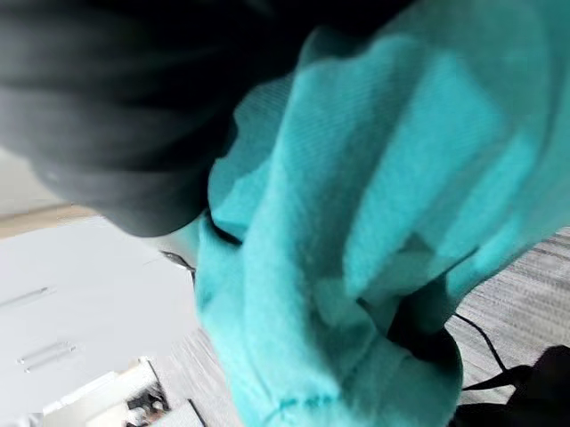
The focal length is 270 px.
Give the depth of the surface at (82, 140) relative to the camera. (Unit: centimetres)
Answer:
6.1 centimetres
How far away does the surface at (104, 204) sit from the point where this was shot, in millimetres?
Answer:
76 millimetres
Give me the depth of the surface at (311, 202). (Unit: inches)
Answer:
2.3 inches
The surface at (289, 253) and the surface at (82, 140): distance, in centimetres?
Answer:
5.3 centimetres
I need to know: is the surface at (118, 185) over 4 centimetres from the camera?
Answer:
yes
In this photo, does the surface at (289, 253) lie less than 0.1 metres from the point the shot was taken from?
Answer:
yes
